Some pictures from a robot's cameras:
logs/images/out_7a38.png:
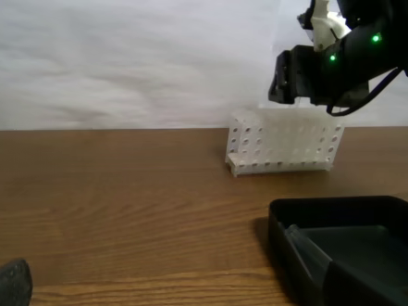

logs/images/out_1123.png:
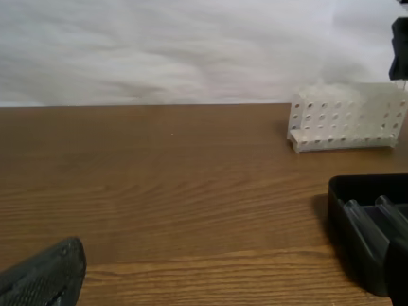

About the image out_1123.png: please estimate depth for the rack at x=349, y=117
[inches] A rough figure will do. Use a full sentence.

Measured from the camera, the rack at x=349, y=117 is 19 in away.

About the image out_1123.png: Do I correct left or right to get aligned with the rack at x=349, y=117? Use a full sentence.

With respect to the fingers, the rack at x=349, y=117 is located on the right.

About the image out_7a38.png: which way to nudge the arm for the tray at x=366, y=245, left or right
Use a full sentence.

Relative to the gripper, the tray at x=366, y=245 is on the right.

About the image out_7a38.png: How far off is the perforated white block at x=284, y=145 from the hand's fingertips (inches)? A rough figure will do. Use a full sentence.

The perforated white block at x=284, y=145 is located 17 in from the end effector's fingertips.

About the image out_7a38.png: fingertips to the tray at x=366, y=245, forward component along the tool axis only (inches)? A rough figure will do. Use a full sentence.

Along where the gripper points, the separation between its tips and the tray at x=366, y=245 is 8 in.

